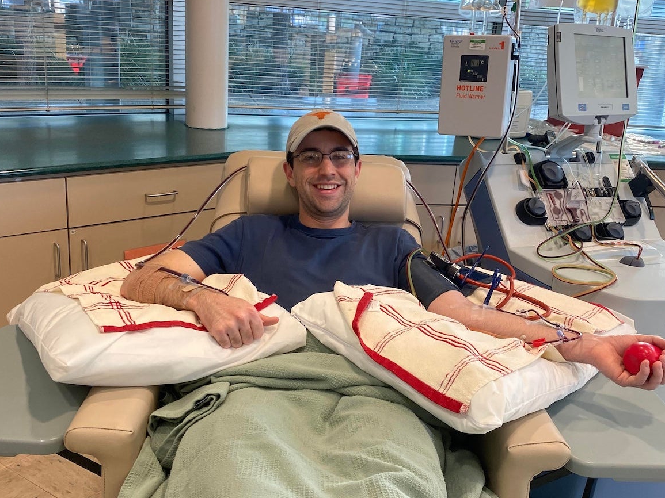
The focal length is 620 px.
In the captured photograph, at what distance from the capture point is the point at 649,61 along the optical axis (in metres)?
3.83

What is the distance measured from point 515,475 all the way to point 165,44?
2777mm

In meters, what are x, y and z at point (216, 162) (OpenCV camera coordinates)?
(-0.47, -0.35, 2.48)

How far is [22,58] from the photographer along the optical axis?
2.81 metres

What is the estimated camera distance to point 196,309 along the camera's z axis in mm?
1386

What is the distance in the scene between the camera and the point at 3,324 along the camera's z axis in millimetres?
2201

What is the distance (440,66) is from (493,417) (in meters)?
2.91

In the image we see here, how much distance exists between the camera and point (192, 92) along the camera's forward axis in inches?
113

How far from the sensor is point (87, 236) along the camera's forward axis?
7.38ft

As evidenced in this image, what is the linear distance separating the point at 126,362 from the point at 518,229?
4.40 feet

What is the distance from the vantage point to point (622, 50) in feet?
6.77

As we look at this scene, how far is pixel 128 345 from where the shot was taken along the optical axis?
1206 millimetres

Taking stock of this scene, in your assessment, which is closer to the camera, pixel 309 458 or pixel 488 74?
pixel 309 458

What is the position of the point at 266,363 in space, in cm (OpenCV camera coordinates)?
(-14, 24, 131)

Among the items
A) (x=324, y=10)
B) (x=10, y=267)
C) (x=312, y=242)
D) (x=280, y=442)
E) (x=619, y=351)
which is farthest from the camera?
(x=324, y=10)

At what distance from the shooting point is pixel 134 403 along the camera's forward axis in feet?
3.84

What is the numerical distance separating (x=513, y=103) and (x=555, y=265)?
1.81ft

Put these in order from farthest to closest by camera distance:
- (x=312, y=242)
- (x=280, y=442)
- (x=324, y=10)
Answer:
(x=324, y=10)
(x=312, y=242)
(x=280, y=442)

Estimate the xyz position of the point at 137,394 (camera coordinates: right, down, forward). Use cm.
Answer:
(-38, 28, 120)

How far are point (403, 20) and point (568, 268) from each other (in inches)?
85.3

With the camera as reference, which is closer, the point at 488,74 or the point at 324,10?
the point at 488,74

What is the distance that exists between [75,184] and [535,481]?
1736mm

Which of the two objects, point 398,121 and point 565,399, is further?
point 398,121
